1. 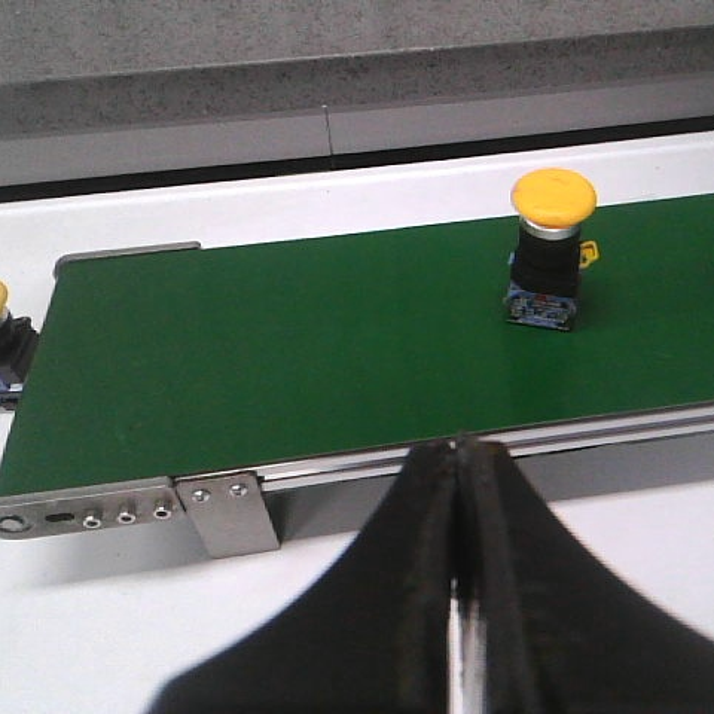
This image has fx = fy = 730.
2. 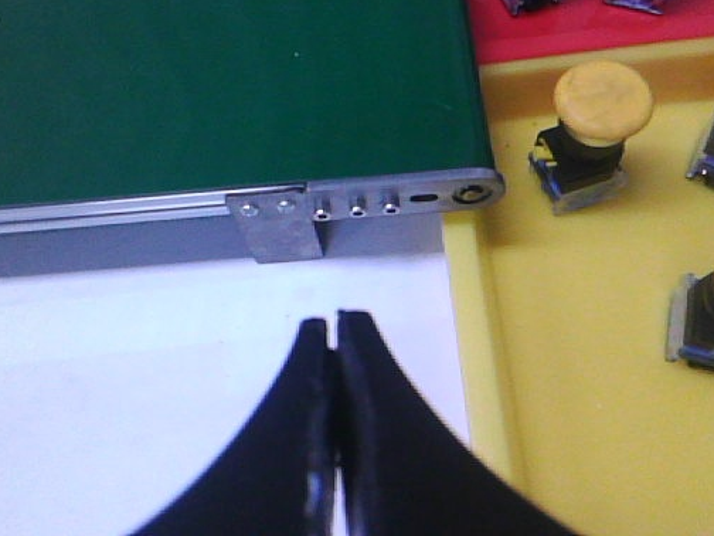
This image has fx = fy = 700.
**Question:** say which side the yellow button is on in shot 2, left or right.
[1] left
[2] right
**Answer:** 2

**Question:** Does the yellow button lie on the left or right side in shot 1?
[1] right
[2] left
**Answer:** 1

